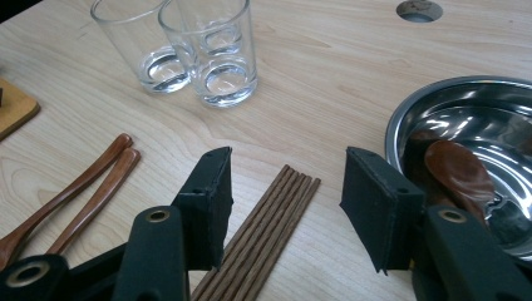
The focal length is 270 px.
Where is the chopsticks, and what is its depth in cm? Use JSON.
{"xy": [264, 241], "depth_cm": 18.4}
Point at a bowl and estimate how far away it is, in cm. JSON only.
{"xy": [501, 118], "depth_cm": 18.4}
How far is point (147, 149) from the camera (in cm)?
24.7
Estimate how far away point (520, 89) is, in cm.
17.5
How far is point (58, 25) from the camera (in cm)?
40.1
